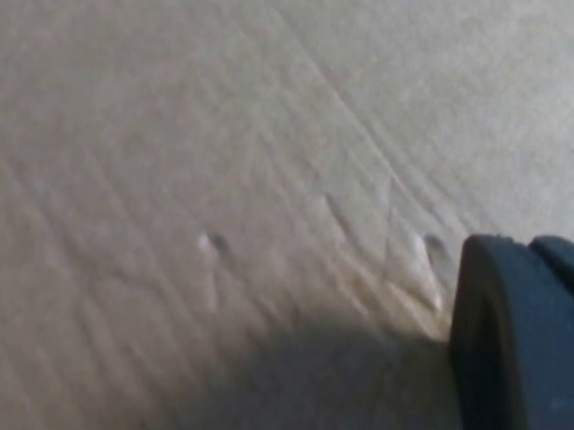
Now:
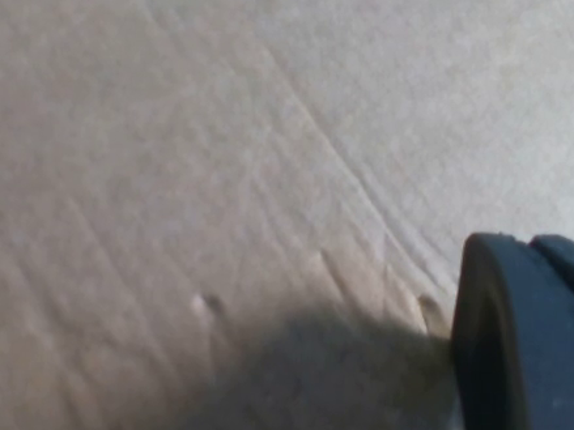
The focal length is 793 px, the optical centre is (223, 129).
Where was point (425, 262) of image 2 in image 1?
[432, 204]
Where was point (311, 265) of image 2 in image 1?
[315, 208]
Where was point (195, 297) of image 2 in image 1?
[201, 236]
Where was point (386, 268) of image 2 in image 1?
[391, 210]
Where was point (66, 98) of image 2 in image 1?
[84, 65]
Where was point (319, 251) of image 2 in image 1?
[324, 195]
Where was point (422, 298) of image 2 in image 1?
[428, 237]
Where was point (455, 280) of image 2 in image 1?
[461, 219]
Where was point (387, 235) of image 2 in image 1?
[392, 179]
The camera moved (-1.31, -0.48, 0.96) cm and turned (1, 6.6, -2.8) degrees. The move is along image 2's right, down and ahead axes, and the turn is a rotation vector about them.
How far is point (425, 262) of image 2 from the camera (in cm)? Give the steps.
In image 1: (432, 204)
Lens distortion: small
Without the rotation = (432, 204) rotated by (-1, -6.6, 2.8) degrees = (333, 224)
Shift in x = 333 - 425 = -92 px
Pixels from centre = 333 - 223 = 110 px
Depth = (focal length * move right - pixels from centre * move ahead) / shift = (793 * (-1.31) - 110 * 0.96) / (-92) = (-1038.83 - 105.6) / (-92) = -1144.43 / (-92) = 12.4 cm
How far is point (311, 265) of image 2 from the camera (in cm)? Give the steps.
In image 1: (315, 208)
Lens distortion: small
Without the rotation = (315, 208) rotated by (-1, -6.6, 2.8) degrees = (219, 224)
Shift in x = 219 - 311 = -92 px
Pixels from centre = 219 - 223 = -4 px
Depth = (focal length * move right - pixels from centre * move ahead) / shift = (793 * (-1.31) - (-4) * 0.96) / (-92) = (-1038.83 - (-3.84)) / (-92) = -1034.99 / (-92) = 11.2 cm
